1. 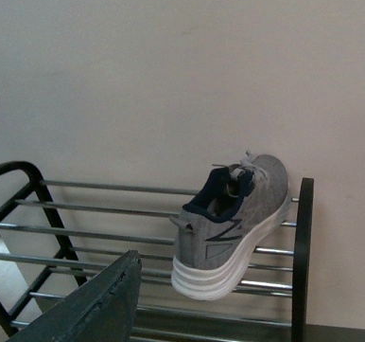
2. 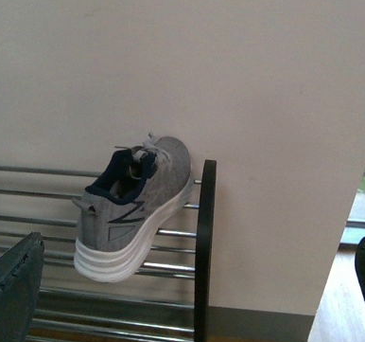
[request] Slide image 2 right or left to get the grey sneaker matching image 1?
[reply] Right
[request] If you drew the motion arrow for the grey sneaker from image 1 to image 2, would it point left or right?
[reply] Left
